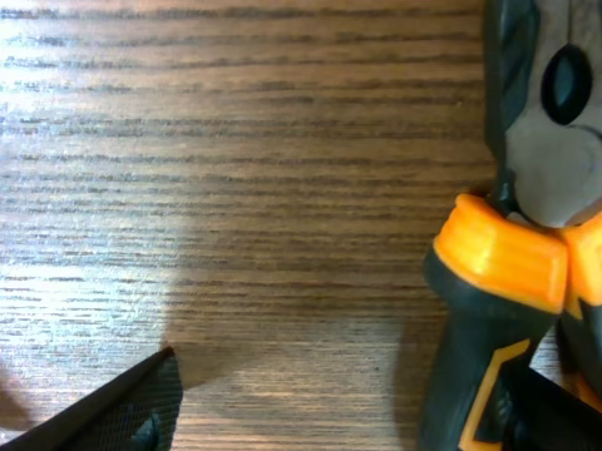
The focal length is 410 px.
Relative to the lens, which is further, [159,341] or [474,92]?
[159,341]

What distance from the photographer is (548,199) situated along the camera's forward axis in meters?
0.060

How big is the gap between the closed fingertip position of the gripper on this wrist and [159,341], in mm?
41

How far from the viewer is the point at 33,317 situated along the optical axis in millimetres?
95

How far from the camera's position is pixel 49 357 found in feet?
0.327

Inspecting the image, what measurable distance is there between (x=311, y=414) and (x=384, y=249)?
5.0 cm

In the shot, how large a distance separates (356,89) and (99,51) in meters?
0.043

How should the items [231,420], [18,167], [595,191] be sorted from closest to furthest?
[595,191] → [18,167] → [231,420]

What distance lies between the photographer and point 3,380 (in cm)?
10.4

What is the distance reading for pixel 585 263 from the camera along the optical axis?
0.197 ft

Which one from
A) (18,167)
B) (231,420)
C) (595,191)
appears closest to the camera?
(595,191)

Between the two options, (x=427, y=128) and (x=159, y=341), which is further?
(x=159, y=341)

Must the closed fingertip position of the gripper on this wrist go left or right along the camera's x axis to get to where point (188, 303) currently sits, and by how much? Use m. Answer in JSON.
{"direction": "left", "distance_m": 0.032}

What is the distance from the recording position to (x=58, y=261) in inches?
3.47

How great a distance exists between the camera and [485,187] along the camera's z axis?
0.075 meters

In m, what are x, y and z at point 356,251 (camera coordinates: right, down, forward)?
(0.012, 0.005, 0.083)

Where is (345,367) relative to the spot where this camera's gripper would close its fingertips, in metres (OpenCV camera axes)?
(0.003, -0.001, 0.002)

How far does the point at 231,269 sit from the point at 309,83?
0.041 meters

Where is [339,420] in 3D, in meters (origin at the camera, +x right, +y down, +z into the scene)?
(0.010, 0.050, 0.104)

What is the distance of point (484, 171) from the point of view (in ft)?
0.243

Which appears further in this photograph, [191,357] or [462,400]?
[191,357]

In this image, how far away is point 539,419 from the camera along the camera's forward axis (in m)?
0.068

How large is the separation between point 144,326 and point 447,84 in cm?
8.1

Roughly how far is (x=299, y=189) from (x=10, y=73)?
2.08 inches

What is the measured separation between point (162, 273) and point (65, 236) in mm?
20

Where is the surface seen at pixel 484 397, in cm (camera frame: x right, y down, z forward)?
(3.4, 3.2, 7.2)
